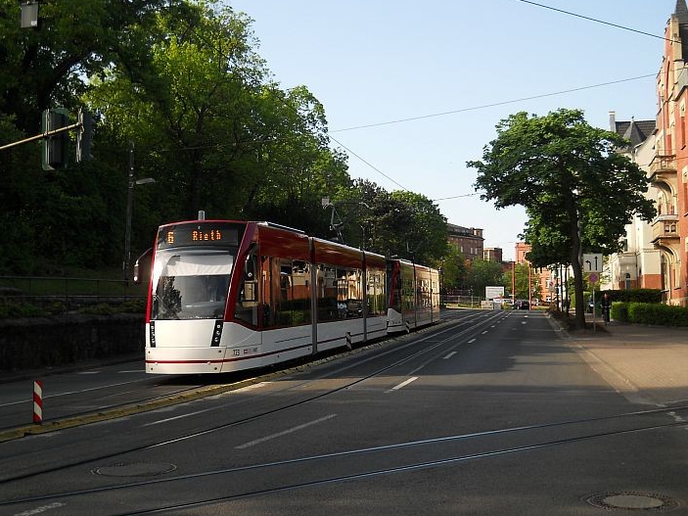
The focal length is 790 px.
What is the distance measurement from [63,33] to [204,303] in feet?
70.5

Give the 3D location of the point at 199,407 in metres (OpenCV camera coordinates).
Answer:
(-2.43, 2.51, 13.15)

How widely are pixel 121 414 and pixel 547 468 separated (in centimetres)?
693

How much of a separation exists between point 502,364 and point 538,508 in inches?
594

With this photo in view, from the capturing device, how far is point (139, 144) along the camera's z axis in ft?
158

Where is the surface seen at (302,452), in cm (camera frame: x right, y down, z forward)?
(-47, 223, 897)

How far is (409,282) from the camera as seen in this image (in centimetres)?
3734

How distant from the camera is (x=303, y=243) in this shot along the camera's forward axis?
832 inches

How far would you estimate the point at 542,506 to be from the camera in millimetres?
6405

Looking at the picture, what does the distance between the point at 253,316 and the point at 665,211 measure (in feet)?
141

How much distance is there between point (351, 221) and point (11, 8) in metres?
47.6

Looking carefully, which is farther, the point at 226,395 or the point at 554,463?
the point at 226,395

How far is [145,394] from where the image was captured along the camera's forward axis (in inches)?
618

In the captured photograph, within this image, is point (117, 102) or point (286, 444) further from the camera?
point (117, 102)

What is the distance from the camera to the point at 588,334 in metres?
36.6

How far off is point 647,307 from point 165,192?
102 ft

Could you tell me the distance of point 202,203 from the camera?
52.6 metres

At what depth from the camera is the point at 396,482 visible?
742 centimetres

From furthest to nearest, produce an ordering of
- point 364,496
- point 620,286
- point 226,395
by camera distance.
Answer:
point 620,286
point 226,395
point 364,496

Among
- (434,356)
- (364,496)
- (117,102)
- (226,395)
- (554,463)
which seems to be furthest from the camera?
(117,102)

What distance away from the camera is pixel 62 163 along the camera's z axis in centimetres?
1694

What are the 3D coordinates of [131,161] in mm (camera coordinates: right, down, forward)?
(-9951, -4536, 36819)
